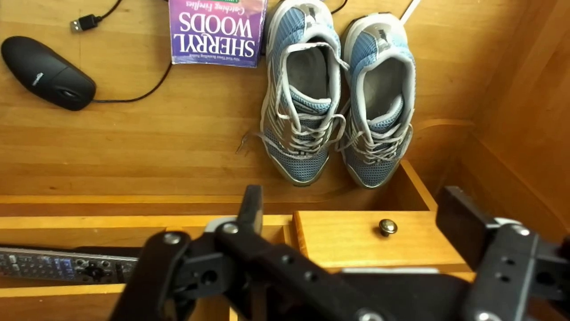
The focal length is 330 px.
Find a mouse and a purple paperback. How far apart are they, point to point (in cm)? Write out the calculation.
Mouse: at (49, 73), depth ≈ 39.5 cm
Purple paperback: at (216, 33), depth ≈ 38.2 cm
Offset in the image plane ≈ 20.9 cm
Depth offset = 39.5 - 38.2 = 1.3 cm
Straight-line distance = √(offset in the image plane² + depth offset²) = √(20.9² + 1.3²) = 20.9 cm
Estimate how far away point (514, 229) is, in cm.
11.5
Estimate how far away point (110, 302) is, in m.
0.324
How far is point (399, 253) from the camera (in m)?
0.369
